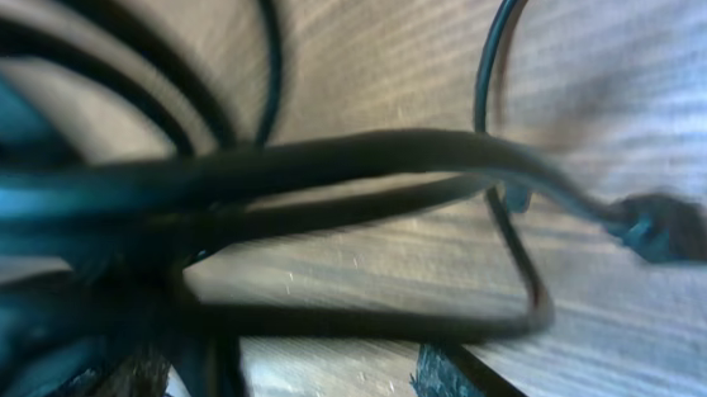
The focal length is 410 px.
How far is the small black plug located at (663,235) displaced sideways from the gripper fingers?
A) 11.7 cm right
B) 11.7 cm left
A)
What is the depth value of the small black plug located at (663,235)?
A) 56.4 cm
B) 27.2 cm
C) 13.1 cm
C)
State the up/down offset of the small black plug located at (663,235) from the gripper's pointing line in the gripper's frame. I need it in cm.
0.5 cm up
